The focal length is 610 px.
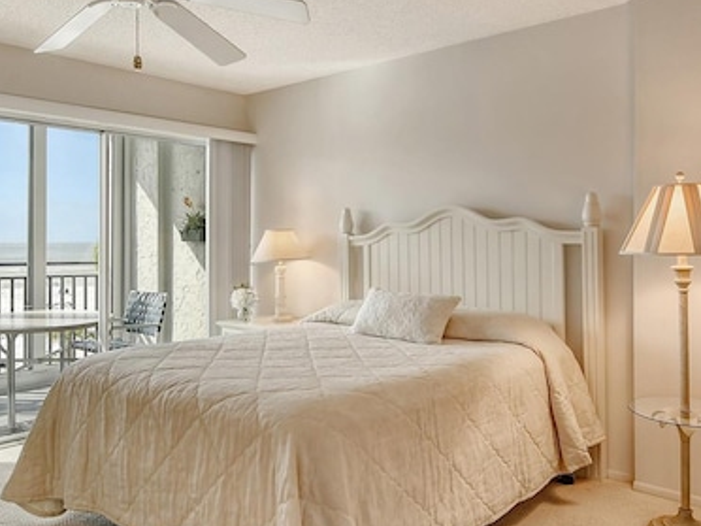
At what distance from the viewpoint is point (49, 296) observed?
15.7 ft

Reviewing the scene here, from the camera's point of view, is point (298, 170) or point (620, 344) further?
point (298, 170)

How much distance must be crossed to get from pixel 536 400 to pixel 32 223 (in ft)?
12.5

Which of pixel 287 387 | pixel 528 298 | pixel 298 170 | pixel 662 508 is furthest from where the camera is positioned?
pixel 298 170

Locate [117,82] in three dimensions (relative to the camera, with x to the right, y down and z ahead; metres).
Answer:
(-1.65, -1.28, 4.18)

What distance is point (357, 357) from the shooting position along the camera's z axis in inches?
110

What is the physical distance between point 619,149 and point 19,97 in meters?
3.45

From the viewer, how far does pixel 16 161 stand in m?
4.39

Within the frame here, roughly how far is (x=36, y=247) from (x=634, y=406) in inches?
164

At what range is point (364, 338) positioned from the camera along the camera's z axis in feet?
11.0

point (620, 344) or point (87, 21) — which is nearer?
point (87, 21)

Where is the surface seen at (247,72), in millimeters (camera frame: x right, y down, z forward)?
(-760, -1393, 4430)

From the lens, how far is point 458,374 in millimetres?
2541

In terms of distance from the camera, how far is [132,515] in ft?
7.36

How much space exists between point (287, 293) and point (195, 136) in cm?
142

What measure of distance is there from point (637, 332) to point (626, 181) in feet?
2.53

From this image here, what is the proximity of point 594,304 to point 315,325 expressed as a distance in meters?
1.58

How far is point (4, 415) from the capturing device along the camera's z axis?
4363mm

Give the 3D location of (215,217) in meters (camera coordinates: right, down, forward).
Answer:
(-1.10, -0.37, 4.89)

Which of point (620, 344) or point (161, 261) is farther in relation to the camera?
point (161, 261)

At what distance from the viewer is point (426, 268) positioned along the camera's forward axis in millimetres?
3948

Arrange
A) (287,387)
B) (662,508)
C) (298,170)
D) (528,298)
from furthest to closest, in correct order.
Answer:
(298,170) > (528,298) > (662,508) > (287,387)

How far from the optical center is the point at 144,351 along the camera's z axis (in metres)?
2.70
